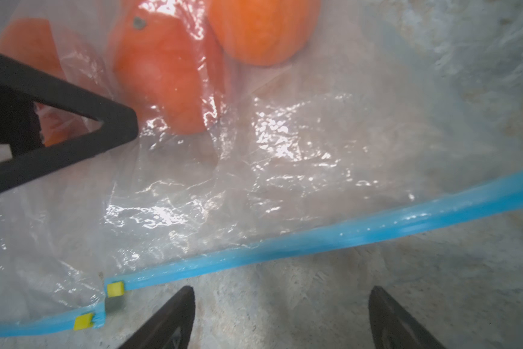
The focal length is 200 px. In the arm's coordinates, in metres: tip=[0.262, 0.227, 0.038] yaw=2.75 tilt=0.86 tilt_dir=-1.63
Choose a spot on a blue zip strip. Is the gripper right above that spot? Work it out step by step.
Blue zip strip: at (59, 323)
Where the gripper would land: (301, 282)
Error right in the picture ≈ -0.216 m
Error up in the picture ≈ -0.040 m
Picture right, in the arm's axes = (cos(yaw), sin(yaw)) = (cos(2.75), sin(2.75)) = (-0.924, 0.382)
Picture up, in the arm's axes = (-sin(yaw), cos(yaw)) = (-0.382, -0.924)
Move = error right × picture right + error up × picture up = -0.216 × (-0.924, 0.382) + (-0.040) × (-0.382, -0.924) = (0.215, -0.046) m
New position = tip + move = (0.262, 0.227) + (0.215, -0.046) = (0.477, 0.181) m
Distance to move = √(0.215² + (-0.046)²) = 0.220 m
Lined up (within 0.02 m)? 0.220 ≥ 0.02, so no
